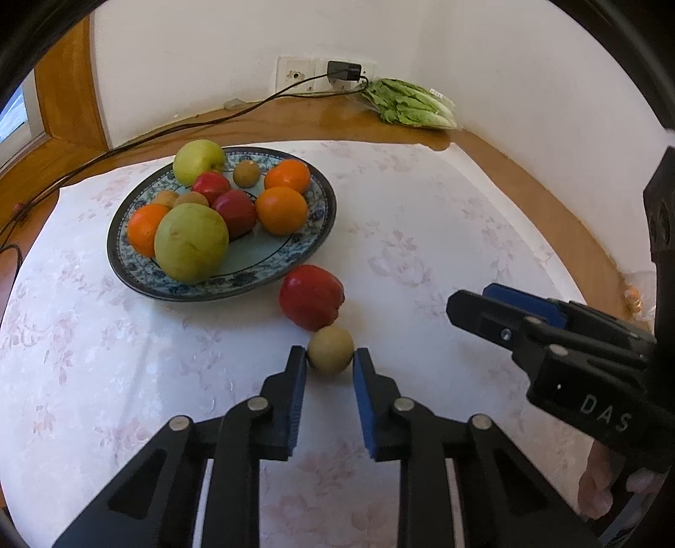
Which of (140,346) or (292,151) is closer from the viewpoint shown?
(140,346)

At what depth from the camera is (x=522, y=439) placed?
11.3cm

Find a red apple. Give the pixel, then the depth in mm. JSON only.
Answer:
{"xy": [311, 301], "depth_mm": 124}

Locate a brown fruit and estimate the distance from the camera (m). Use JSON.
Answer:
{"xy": [330, 350], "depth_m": 0.114}

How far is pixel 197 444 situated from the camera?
63 millimetres

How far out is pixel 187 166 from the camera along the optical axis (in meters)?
0.165

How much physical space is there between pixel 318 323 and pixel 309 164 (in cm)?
14.7

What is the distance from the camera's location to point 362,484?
0.097 metres

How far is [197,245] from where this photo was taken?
114 millimetres

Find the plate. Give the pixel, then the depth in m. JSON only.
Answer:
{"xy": [295, 248], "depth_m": 0.161}

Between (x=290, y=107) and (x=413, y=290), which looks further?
(x=290, y=107)

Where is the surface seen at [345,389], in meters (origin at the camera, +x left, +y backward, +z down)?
(-0.009, -0.125, 0.052)

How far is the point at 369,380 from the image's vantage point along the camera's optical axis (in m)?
0.094

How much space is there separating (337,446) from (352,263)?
115 mm

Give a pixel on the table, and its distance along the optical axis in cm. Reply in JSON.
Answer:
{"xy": [422, 261], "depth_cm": 18.6}

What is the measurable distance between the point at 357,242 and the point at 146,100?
420mm

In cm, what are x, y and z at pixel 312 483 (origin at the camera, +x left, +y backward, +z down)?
(0.8, -9.5, 9.1)

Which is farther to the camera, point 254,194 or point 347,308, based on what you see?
point 254,194

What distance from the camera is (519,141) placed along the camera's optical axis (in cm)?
41.9

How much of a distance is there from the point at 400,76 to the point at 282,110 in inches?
17.07

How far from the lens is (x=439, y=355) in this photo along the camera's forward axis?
144 mm
